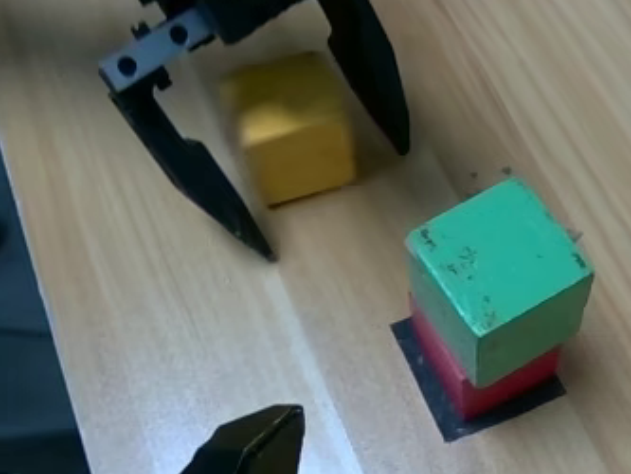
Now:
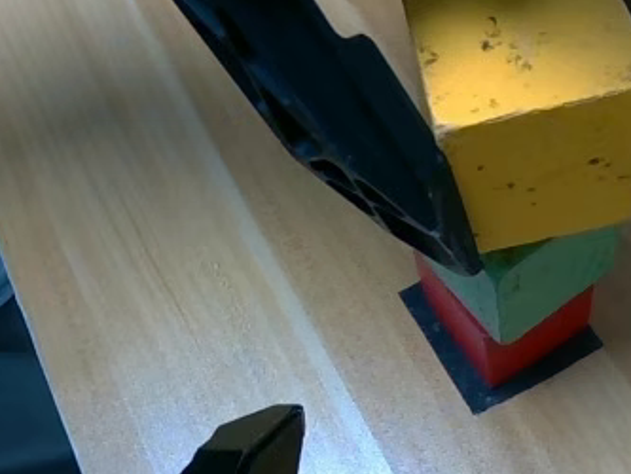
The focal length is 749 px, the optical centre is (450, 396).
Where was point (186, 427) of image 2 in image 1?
[186, 425]
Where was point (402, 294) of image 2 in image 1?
[393, 327]
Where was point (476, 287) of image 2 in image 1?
[460, 339]
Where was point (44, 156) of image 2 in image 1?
[76, 159]
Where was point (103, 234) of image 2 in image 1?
[125, 238]
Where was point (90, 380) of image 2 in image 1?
[101, 372]
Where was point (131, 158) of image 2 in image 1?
[158, 171]
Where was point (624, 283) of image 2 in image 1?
[590, 340]
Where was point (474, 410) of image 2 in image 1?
[446, 438]
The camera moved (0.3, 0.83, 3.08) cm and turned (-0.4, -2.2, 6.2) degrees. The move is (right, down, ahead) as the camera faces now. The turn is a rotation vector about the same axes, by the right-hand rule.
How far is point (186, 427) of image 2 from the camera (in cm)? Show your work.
Same point in image 1: (186, 425)
Lens distortion: small
Without the rotation = (186, 425) rotated by (0.4, 2.2, -6.2) degrees = (222, 446)
Shift in x = 222 - 186 = 36 px
Pixels from centre = 222 - 450 = -228 px
Depth = (focal length * move right - pixels from centre * move ahead) / shift = (749 * 0.3 - (-228) * 3.08) / 36 = (224.7 - (-702.24)) / 36 = 926.94 / 36 = 25.7 cm
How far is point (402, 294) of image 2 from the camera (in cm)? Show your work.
Same point in image 1: (393, 327)
Lens distortion: small
Without the rotation = (393, 327) rotated by (0.4, 2.2, -6.2) degrees = (414, 327)
Shift in y = 327 - 294 = 33 px
Pixels from centre = 327 - 396 = -69 px
Depth = (focal length * move down - pixels from centre * move ahead) / shift = (749 * 0.83 - (-69) * 3.08) / 33 = (621.67 - (-212.52)) / 33 = 834.19 / 33 = 25.3 cm
